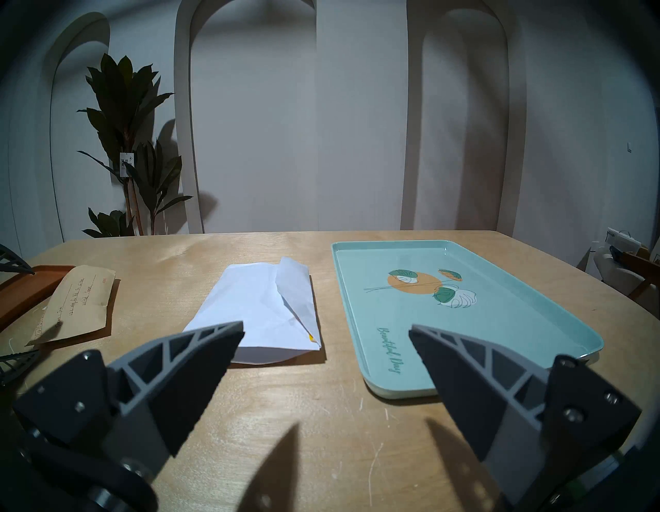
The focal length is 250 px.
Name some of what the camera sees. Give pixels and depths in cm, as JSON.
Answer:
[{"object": "mint-green tray", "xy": [499, 321], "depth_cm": 24.9}, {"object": "white envelope", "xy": [263, 314], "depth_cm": 22.2}]

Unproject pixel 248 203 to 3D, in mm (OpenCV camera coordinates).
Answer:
(-515, -336, 1630)

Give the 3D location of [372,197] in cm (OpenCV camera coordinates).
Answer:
(27.3, -33.8, 147.2)

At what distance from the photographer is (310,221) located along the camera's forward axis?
1.680 metres

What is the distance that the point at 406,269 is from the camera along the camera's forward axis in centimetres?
37.9

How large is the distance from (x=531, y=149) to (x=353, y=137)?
3.844 ft

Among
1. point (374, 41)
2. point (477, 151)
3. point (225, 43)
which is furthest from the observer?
point (477, 151)

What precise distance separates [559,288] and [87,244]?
0.984 meters

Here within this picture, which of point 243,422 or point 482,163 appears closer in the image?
point 243,422

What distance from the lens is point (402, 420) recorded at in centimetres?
15.2

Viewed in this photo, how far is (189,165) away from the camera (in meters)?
1.459

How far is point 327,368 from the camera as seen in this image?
7.86 inches

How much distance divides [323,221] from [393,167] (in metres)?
0.516

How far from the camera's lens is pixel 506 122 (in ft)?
4.981

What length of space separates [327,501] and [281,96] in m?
1.730

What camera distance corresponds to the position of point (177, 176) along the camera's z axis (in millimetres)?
1360

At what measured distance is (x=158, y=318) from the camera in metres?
0.261

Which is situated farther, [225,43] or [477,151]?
[477,151]
